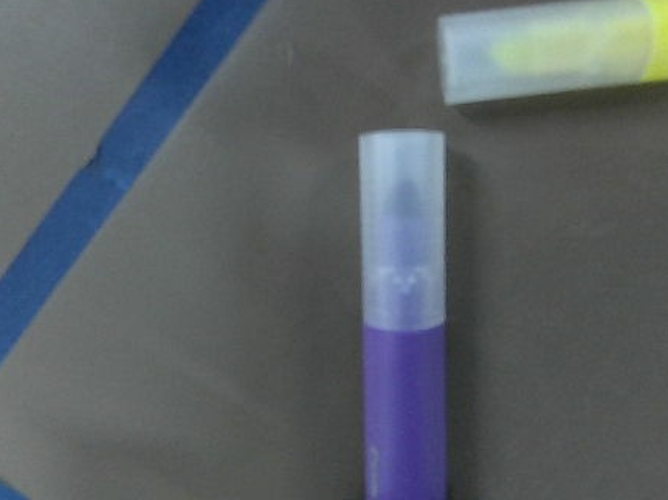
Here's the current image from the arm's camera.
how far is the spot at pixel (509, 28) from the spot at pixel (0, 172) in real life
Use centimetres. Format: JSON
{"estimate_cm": 10.2}
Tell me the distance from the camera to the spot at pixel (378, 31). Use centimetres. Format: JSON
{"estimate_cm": 13.9}
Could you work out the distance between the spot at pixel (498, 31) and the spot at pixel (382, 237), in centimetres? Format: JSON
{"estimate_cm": 4.2}
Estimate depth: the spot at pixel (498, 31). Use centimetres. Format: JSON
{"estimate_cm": 13.0}
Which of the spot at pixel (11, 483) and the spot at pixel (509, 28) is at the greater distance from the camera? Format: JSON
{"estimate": "spot at pixel (11, 483)"}
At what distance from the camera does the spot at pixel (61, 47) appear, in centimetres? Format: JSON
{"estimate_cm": 14.2}
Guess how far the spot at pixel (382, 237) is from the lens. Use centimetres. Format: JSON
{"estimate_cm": 13.3}
